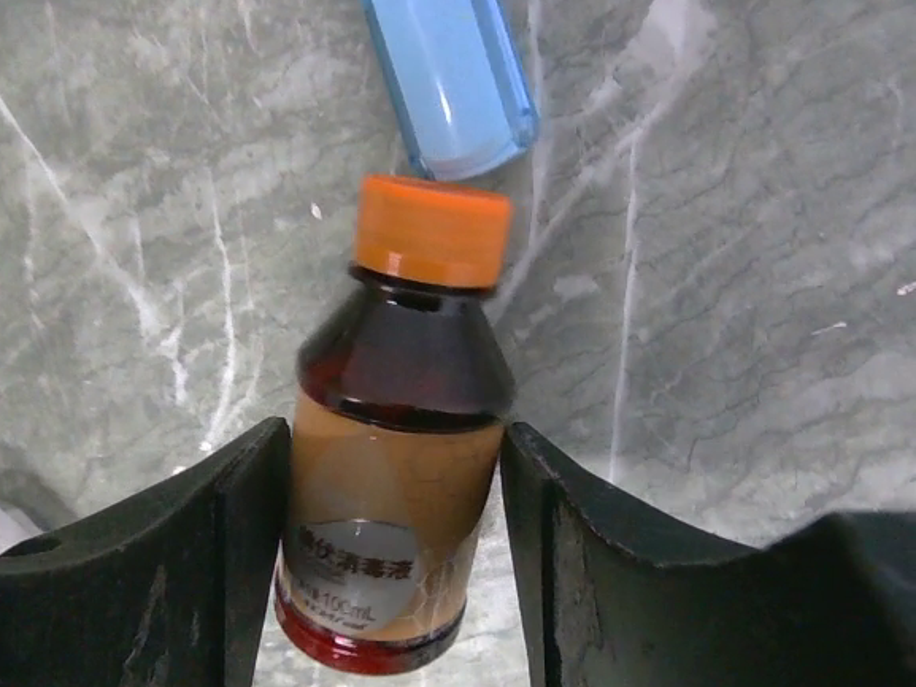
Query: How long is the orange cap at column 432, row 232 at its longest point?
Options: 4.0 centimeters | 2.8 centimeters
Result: 2.8 centimeters
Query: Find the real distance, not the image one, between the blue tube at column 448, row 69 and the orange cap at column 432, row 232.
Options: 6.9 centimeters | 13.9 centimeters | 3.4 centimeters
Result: 3.4 centimeters
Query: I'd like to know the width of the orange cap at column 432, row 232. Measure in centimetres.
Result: 1.9 centimeters
